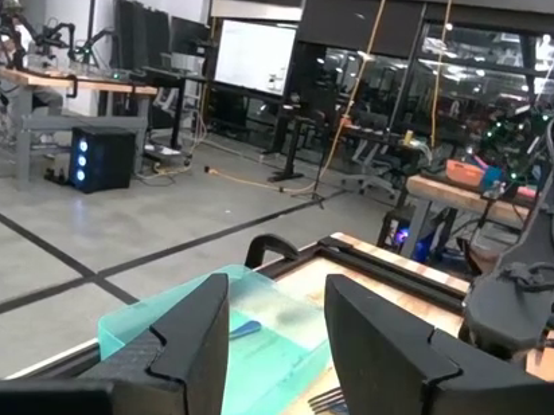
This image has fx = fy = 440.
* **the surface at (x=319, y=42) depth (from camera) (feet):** 15.0
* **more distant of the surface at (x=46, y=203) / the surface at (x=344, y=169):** surface at (x=344, y=169)
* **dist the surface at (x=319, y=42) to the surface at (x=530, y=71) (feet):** 6.3
